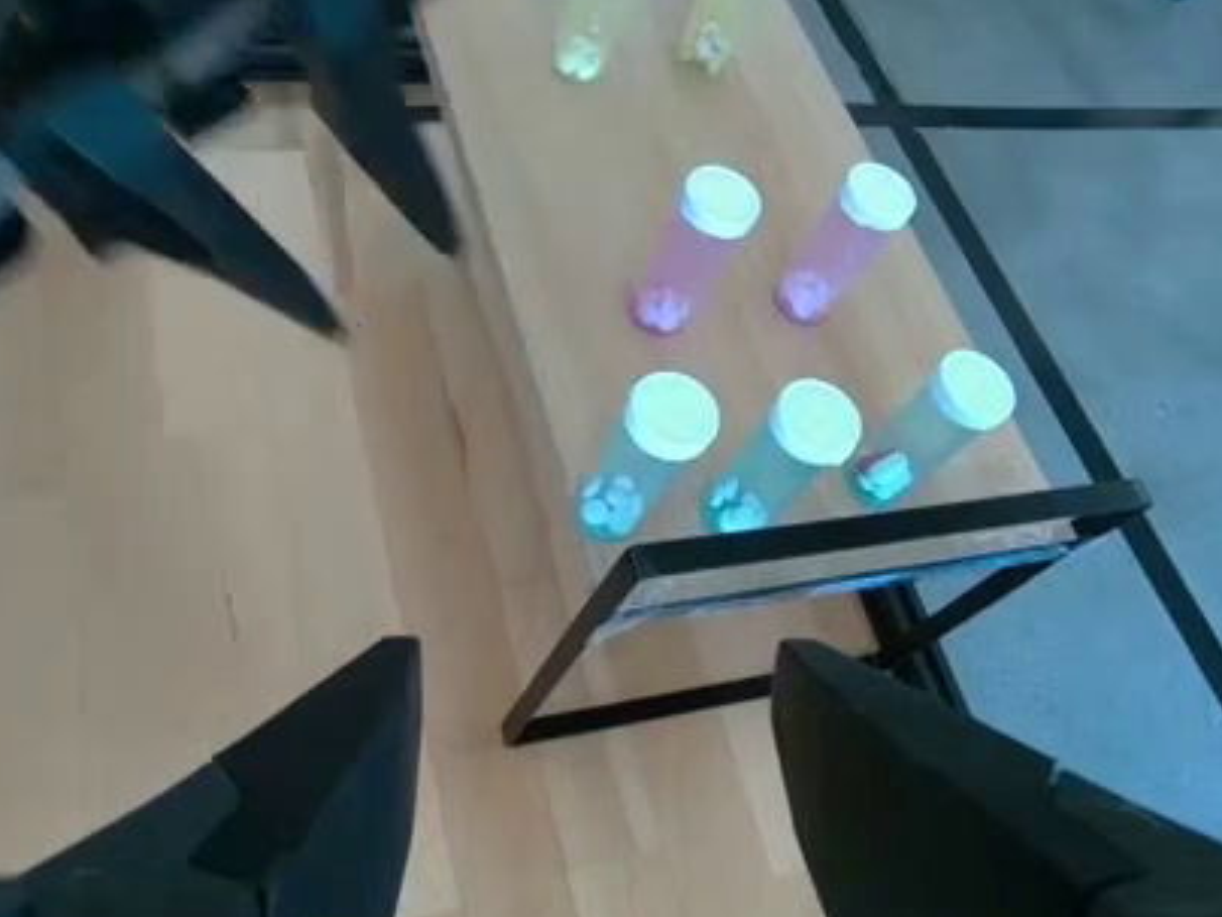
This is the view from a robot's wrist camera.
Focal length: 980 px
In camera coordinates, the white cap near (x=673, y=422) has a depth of 10.9 in.
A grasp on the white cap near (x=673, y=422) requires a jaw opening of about 1.1 in.
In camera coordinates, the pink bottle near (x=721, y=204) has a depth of 12.8 in.
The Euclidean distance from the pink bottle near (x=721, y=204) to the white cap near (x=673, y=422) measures 3.7 in.
